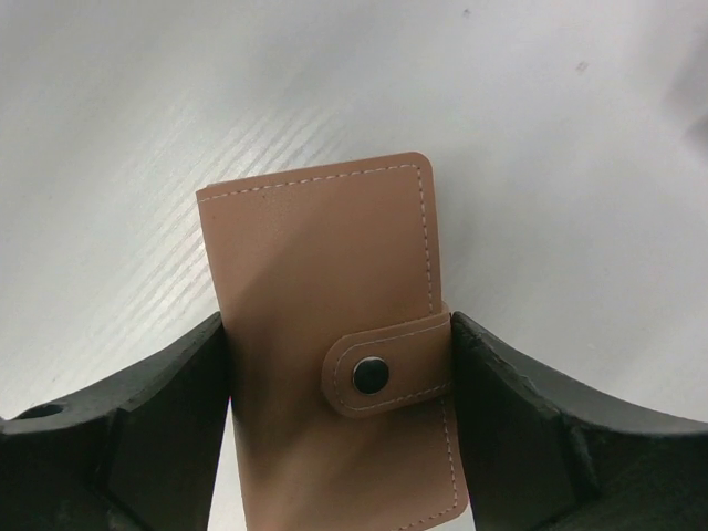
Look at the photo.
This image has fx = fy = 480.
**Question:** So how far away from us is the salmon-pink card holder at x=321, y=288 in this picture (cm)? Format: JSON
**Answer:** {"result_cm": 11.6}

**Question:** i need the depth for point x=575, y=210
I need it in cm. Format: JSON
**Answer:** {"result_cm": 16.7}

**Question:** 30 cm — is point x=375, y=111 closer than that to the camera? Format: JSON
**Answer:** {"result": true}

